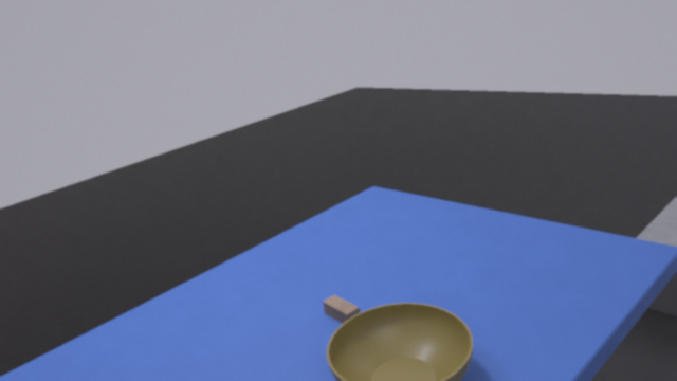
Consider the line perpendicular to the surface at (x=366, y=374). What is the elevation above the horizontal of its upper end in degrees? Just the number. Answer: 62
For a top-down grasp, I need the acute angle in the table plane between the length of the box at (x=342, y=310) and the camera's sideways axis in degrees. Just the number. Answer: 51
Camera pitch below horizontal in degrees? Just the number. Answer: 20
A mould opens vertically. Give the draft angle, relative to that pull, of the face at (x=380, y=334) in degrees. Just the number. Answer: 46
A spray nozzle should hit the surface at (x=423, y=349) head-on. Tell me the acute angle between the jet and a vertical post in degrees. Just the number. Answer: 30
